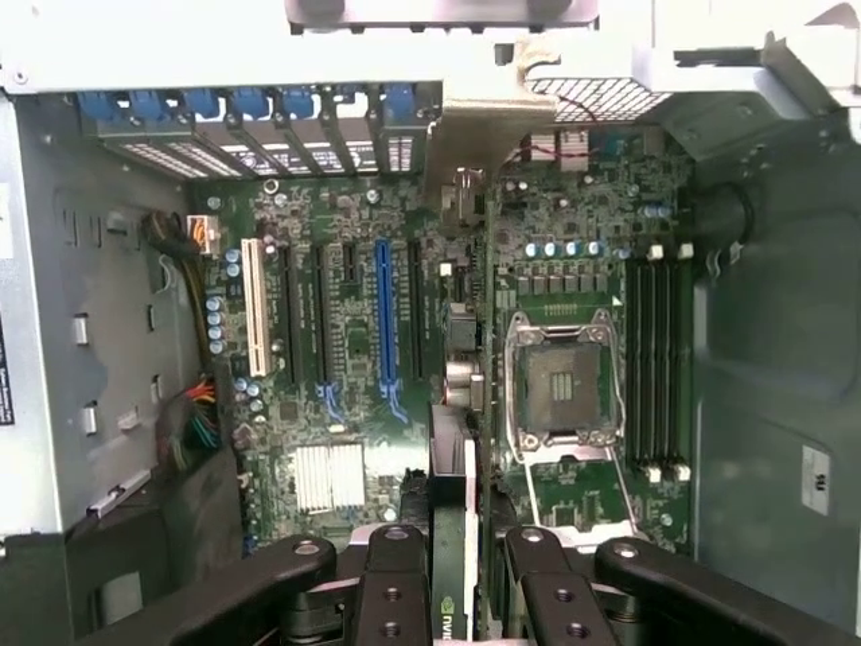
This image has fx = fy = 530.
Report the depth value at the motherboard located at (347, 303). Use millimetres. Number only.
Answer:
346
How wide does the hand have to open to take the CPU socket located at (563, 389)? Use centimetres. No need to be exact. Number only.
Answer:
8
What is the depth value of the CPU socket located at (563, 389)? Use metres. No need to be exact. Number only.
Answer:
0.36
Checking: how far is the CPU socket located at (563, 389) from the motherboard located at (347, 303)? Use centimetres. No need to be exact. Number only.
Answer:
15
